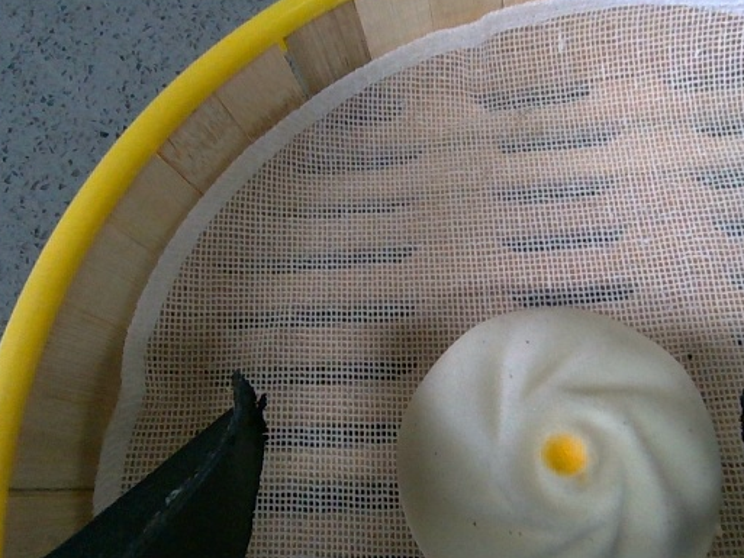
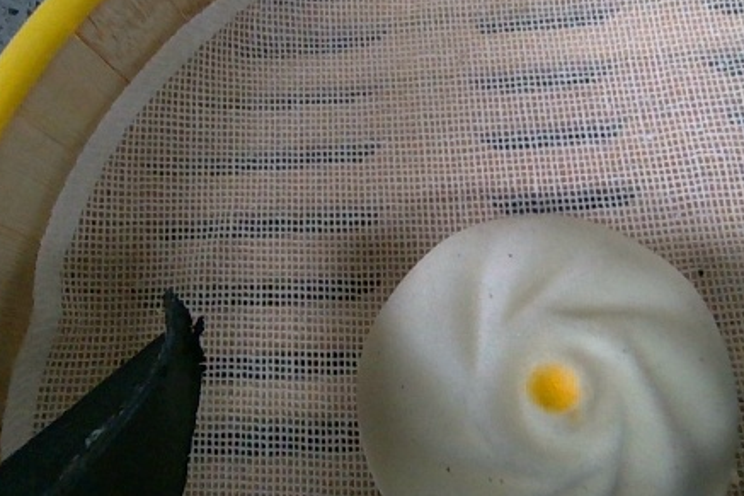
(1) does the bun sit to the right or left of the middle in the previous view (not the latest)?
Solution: right
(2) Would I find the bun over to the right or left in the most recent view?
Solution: right
